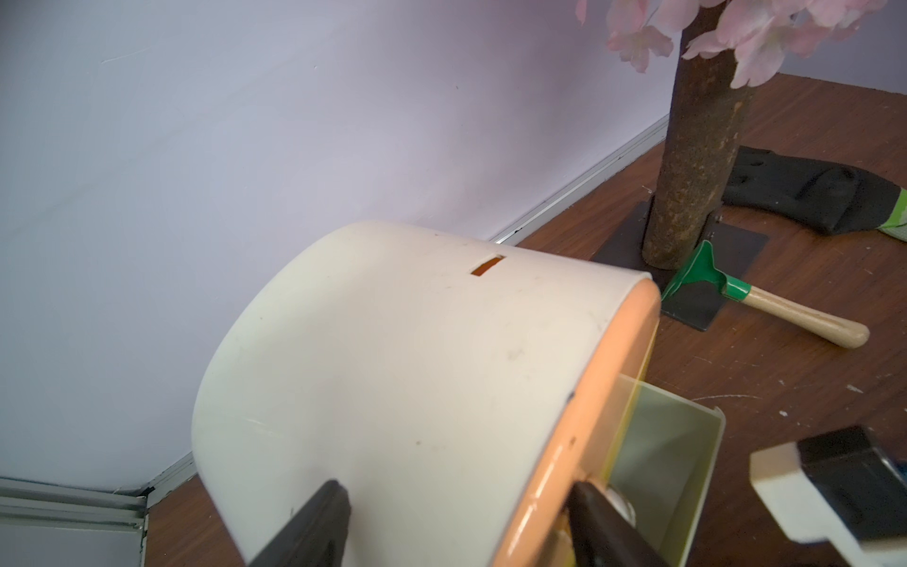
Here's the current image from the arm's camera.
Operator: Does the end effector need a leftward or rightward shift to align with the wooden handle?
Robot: right
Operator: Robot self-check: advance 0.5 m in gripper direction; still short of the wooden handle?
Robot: no
